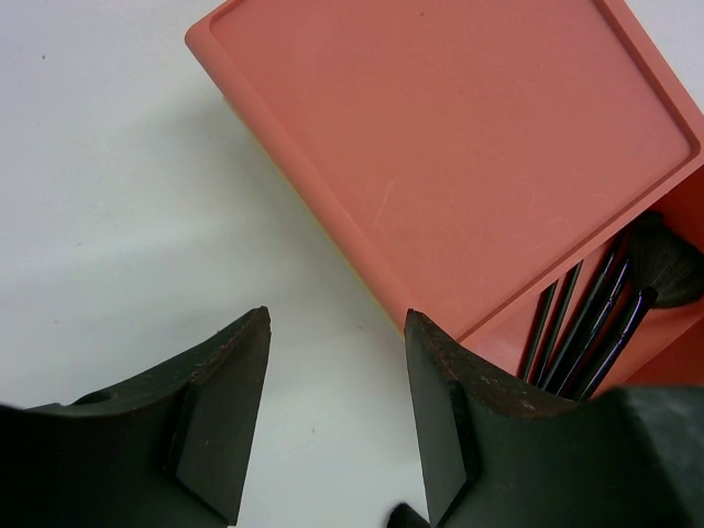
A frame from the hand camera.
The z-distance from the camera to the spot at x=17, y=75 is 33.1 cm.
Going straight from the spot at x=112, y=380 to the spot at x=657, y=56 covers 41.5 cm.
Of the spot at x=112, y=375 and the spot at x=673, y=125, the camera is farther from the spot at x=112, y=375.
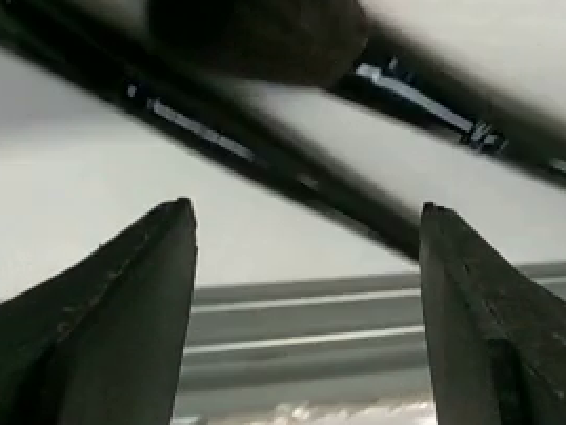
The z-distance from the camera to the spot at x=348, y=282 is 25.3 cm.
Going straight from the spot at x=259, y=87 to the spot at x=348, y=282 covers 9.5 cm.
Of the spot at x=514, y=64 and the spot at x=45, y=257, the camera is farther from the spot at x=45, y=257.
